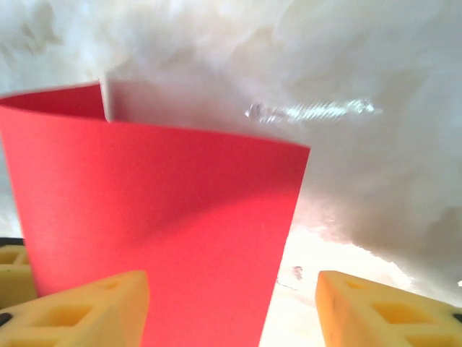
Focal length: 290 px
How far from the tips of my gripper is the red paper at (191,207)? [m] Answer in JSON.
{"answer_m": 0.034}
